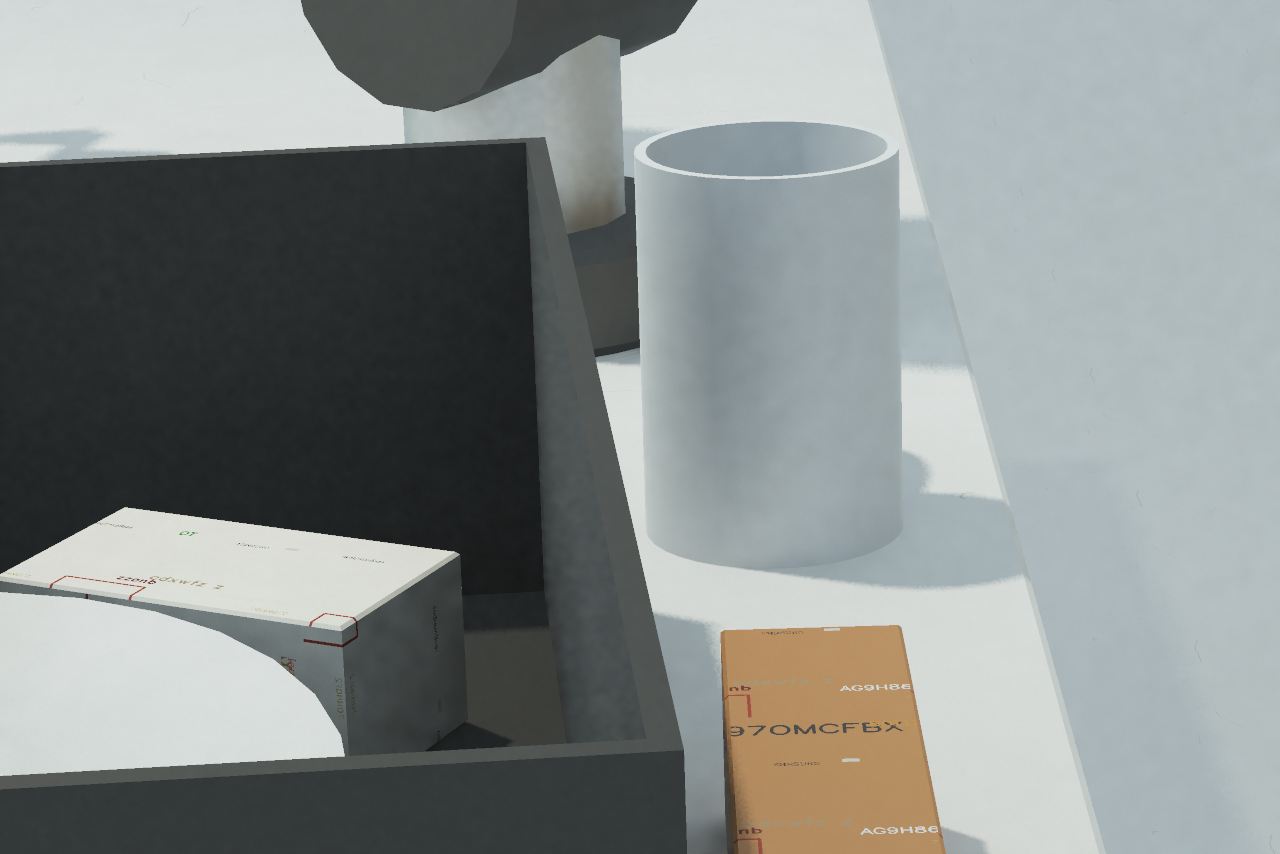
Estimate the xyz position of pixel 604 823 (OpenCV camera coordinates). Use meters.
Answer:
(-0.005, 0.057, 0.530)

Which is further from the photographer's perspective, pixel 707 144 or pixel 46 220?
pixel 707 144

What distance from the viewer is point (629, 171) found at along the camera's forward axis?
1390 mm

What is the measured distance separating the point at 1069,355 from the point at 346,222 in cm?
247.9

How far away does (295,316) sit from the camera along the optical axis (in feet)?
2.992

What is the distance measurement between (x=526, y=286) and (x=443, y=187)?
33mm

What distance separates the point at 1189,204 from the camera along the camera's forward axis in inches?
152.05

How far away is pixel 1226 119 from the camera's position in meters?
4.239

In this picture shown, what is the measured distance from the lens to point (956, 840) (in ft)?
2.587

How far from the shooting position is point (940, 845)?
678mm

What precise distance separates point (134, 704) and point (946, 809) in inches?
6.99

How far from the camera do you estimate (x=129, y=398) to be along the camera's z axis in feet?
3.002

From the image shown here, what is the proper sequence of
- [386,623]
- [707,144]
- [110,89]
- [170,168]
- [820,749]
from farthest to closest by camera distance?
[110,89]
[707,144]
[170,168]
[386,623]
[820,749]

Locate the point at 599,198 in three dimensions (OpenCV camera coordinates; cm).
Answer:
(-1.3, -7.2, 116.5)

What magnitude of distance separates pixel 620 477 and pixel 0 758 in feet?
0.634

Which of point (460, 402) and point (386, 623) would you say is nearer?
point (386, 623)

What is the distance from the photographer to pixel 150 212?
901 millimetres

